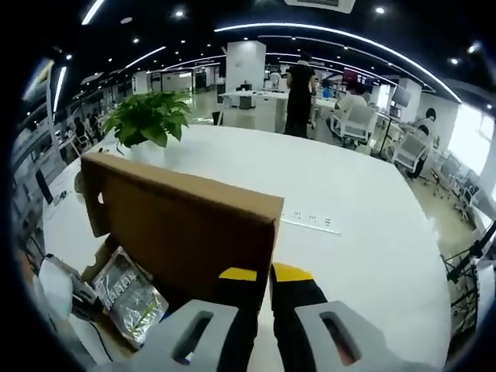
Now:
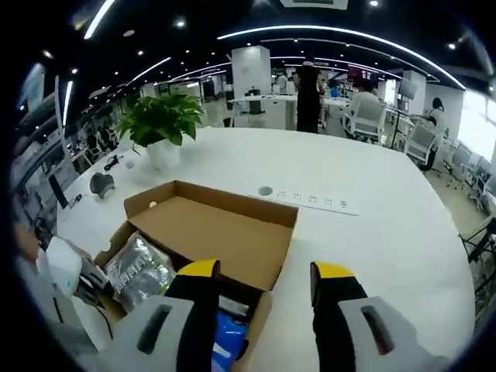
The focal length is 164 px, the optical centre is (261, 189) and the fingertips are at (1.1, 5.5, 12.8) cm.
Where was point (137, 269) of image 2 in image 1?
[123, 287]
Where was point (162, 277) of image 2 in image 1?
[148, 298]
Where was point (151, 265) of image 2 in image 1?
[136, 284]
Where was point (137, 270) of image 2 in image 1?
[123, 289]
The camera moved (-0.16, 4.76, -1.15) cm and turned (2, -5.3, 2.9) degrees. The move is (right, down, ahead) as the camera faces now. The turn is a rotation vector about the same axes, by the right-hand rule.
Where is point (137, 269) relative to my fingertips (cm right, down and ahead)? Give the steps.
Match in image 1: (123, 287)
Lens distortion: too large to triangulate
Depth ≈ 17.9 cm
Right of the camera ≈ -19.6 cm
Down from the camera ≈ 12.6 cm
From the fingertips = (right, down, depth) - fingertips = (-19.6, 12.6, 17.9) - (1.1, 5.5, 12.8) = (-20.7, 7.1, 5.1) cm
If I closed now, would that point be between the fingertips? no
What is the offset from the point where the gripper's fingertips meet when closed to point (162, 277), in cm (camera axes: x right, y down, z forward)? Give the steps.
Match in image 1: (148, 298)
Lens distortion: too large to triangulate
Depth ≈ 17.5 cm
Right of the camera ≈ -14.0 cm
Down from the camera ≈ 12.5 cm
From the fingertips = (right, down, depth) - fingertips = (-14.0, 12.5, 17.5) - (1.1, 5.5, 12.8) = (-15.1, 7.0, 4.7) cm
If I closed now, would that point be between the fingertips? no
